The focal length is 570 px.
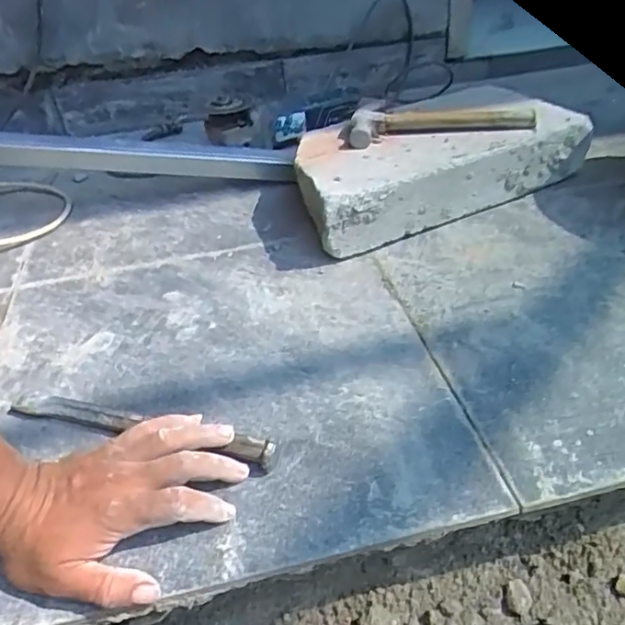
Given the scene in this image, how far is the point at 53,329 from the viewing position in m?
0.574

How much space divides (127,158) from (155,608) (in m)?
0.549

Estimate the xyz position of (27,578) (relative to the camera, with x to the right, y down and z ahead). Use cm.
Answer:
(-17.1, 16.0, 34.0)

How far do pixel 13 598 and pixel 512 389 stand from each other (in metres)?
0.385

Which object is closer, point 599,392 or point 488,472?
point 488,472

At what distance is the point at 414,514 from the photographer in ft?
1.244

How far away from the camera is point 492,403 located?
453mm

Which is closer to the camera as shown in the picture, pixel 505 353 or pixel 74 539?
pixel 74 539

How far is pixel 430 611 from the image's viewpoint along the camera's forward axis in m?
0.433

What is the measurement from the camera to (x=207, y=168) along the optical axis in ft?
2.487

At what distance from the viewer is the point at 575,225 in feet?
2.143

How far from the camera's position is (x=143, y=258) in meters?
0.676

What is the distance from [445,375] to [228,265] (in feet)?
0.944

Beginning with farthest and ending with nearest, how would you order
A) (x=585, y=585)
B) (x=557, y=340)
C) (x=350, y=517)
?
(x=557, y=340), (x=585, y=585), (x=350, y=517)

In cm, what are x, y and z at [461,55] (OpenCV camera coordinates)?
(27.7, -47.6, 104.8)

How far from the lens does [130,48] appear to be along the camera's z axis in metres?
1.032

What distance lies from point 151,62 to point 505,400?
89.2cm

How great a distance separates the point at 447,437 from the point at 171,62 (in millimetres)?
878

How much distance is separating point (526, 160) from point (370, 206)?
0.219 m

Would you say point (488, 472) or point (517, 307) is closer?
point (488, 472)

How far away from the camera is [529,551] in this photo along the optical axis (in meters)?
0.468

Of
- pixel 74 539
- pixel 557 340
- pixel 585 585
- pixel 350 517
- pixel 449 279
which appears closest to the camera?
pixel 74 539

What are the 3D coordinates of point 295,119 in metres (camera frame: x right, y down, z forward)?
(-0.026, -0.294, 0.861)
